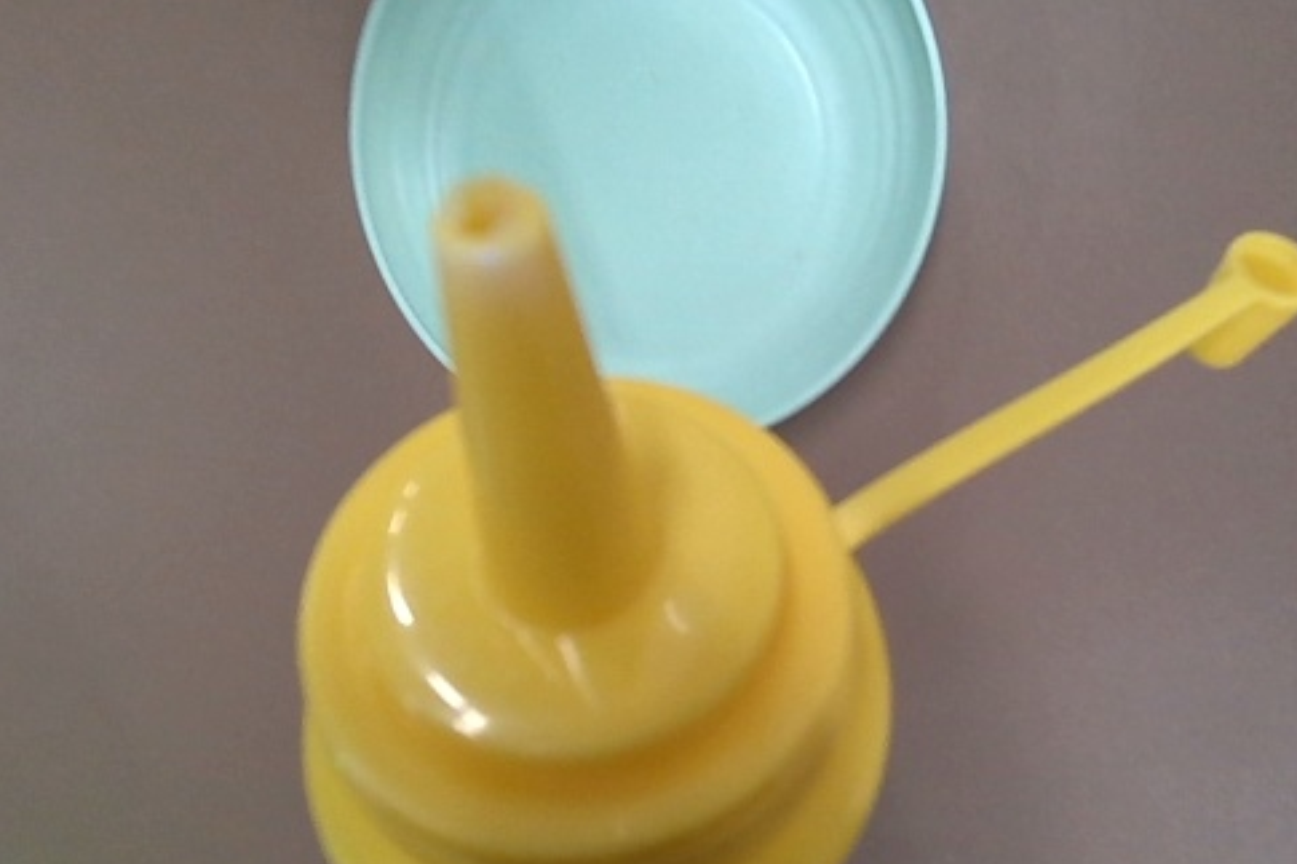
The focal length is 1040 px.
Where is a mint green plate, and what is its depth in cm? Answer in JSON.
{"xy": [693, 54], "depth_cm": 34.5}
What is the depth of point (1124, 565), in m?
0.363
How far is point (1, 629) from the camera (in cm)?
45.7
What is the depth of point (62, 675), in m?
0.456
